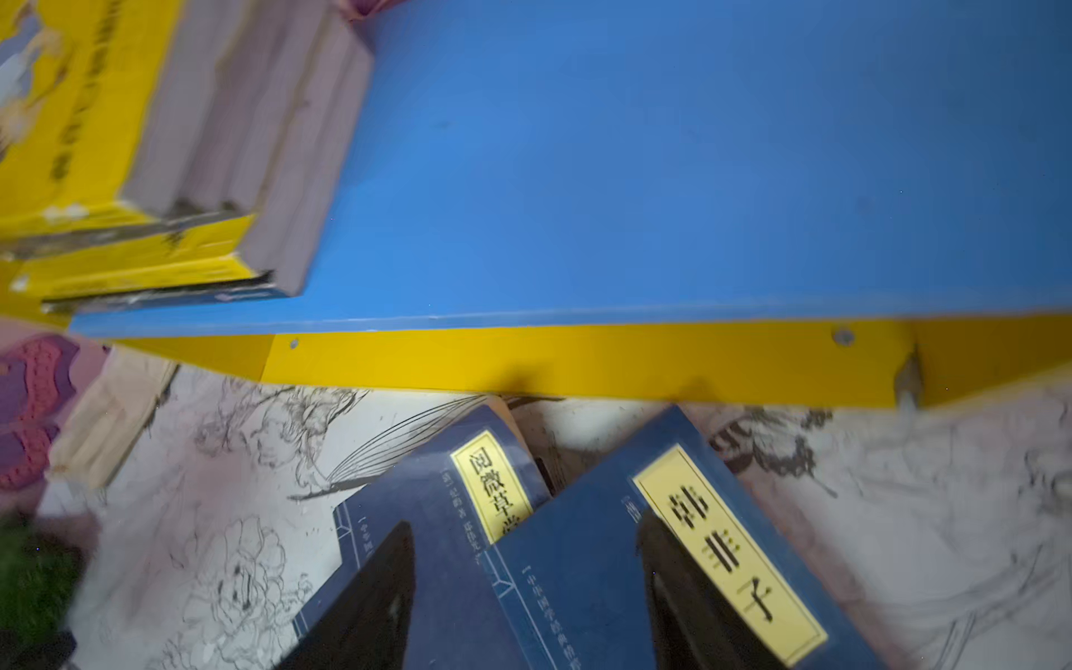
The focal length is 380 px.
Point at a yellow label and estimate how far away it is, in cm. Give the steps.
Location: (497, 494)
Edges: (469, 496), (515, 473)
Span in pixels = sqrt((515 - 469)^2 + (496 - 473)^2) = 51 px
Actual span ≈ 3.0 cm
Depth = focal length * actual span / span in pixels = 380 * 3.0 / 51 = 22.4 cm
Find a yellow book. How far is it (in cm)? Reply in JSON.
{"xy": [84, 52], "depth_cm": 15.8}
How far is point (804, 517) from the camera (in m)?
0.198
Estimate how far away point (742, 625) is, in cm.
6.2
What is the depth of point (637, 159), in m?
0.131
